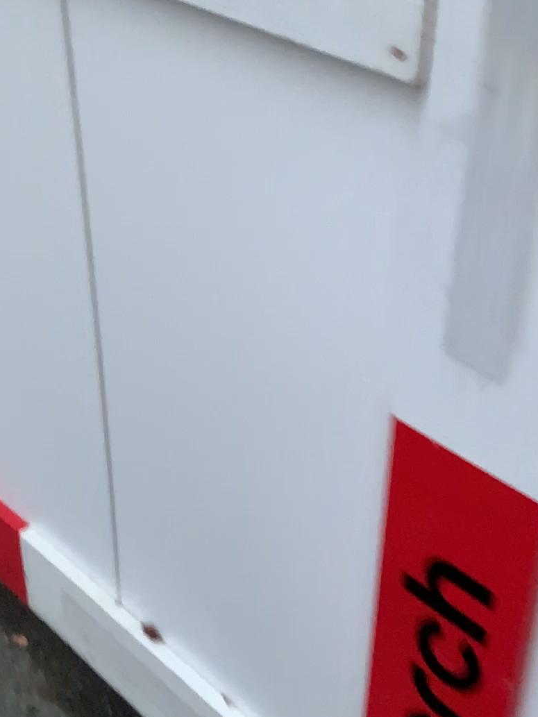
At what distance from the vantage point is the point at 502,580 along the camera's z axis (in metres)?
0.85

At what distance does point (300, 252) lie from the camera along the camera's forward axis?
36.0 inches

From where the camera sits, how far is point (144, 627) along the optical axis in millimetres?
1464

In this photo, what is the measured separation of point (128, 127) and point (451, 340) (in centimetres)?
41

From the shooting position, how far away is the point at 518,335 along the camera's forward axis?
739 millimetres

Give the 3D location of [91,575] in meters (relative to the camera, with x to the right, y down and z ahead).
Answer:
(-0.23, 0.29, 1.52)

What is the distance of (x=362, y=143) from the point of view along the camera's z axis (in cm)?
81

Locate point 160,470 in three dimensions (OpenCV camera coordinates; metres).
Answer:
(-0.12, 0.12, 1.26)

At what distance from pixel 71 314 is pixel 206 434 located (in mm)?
238

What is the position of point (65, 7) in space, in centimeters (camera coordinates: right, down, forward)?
(-19, -33, 103)

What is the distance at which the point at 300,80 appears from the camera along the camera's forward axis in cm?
84

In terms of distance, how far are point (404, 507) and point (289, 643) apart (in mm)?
336

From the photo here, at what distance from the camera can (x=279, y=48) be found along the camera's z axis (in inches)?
33.0

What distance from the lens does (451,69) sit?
700 millimetres

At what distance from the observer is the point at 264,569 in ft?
3.83
